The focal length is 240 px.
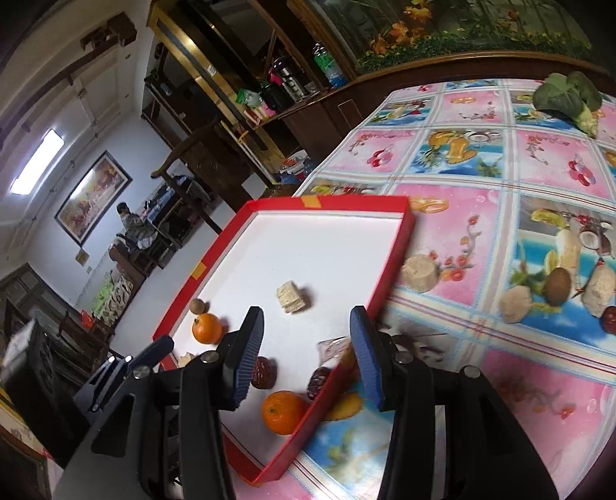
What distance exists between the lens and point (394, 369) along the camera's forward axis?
0.234 ft

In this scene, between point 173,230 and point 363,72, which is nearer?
point 363,72

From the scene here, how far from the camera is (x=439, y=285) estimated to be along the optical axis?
0.157 meters

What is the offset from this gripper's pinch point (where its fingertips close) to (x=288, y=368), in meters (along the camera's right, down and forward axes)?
(-0.015, 0.056, 0.045)

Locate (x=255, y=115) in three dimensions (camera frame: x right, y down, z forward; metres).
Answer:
(-0.417, -1.145, 1.691)

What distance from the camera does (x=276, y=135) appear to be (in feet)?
6.308

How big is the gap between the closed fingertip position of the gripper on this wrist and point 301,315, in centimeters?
7.7

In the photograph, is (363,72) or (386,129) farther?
(363,72)

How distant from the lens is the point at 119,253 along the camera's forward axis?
3.223m

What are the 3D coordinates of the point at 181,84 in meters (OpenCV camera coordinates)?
(-2.142, -2.943, 2.902)

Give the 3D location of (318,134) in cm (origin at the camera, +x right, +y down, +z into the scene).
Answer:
(9.0, -79.0, 143.7)

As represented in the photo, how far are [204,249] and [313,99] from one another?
2.132 m

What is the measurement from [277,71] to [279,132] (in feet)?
1.992

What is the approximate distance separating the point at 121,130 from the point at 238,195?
15.291 ft

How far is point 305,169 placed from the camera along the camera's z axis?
64.65 inches

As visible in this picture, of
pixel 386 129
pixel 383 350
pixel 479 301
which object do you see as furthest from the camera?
pixel 386 129

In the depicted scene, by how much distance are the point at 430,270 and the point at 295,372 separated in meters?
0.128

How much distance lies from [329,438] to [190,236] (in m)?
3.814

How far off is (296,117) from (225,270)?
4.701 feet

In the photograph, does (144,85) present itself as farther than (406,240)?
Yes

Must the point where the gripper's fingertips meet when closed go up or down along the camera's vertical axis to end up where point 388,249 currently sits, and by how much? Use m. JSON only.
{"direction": "up", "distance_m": 0.040}

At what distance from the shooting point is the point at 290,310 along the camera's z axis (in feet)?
0.657

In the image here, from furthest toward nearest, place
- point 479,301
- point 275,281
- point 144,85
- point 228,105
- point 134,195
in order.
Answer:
point 134,195 > point 144,85 > point 228,105 > point 275,281 > point 479,301

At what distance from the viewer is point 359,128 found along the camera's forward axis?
40.3 centimetres

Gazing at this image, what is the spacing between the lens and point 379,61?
0.923 metres

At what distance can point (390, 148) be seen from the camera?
0.318 metres

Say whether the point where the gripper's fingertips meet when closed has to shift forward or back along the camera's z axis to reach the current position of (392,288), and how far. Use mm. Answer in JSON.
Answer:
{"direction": "forward", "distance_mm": 49}
